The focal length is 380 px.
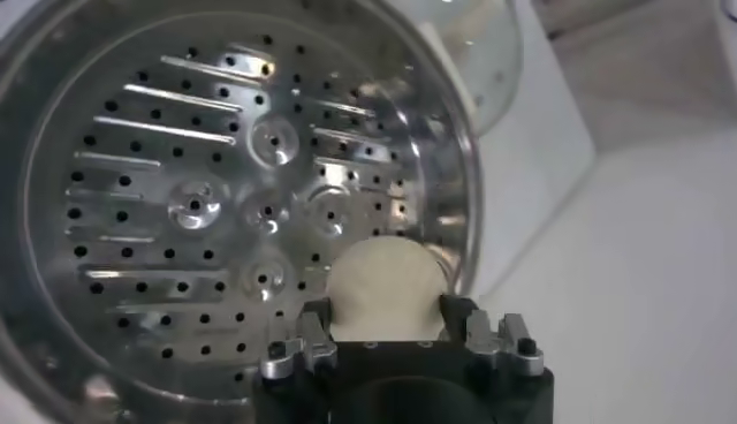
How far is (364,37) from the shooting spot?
0.932 ft

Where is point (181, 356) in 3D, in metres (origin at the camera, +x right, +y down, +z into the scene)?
(-0.134, 0.097, 0.266)

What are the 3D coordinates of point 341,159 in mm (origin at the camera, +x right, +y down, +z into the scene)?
(-24, -48, 309)

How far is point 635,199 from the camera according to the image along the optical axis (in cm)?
59.6

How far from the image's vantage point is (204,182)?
0.26 m

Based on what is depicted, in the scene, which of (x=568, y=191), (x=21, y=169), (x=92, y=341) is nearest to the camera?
(x=21, y=169)

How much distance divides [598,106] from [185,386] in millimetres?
810

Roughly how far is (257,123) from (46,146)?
0.12m

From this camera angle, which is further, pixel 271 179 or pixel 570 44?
pixel 570 44

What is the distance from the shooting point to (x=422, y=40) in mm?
265

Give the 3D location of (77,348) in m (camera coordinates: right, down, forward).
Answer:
(-0.184, 0.081, 0.235)

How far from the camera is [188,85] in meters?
0.26

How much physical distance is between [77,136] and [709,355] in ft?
1.91

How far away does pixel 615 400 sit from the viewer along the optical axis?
0.40m

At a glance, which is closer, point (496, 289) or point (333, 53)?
point (333, 53)

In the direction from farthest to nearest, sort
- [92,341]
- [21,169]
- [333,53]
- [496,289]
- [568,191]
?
[568,191] → [496,289] → [333,53] → [92,341] → [21,169]

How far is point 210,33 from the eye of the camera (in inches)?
10.24

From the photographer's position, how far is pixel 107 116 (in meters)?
0.23

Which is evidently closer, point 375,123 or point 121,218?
point 121,218

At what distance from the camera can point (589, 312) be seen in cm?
49.2

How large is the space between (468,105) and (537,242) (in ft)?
1.35

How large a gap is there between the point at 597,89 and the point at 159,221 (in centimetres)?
77.3

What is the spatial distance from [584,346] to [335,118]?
0.41 m
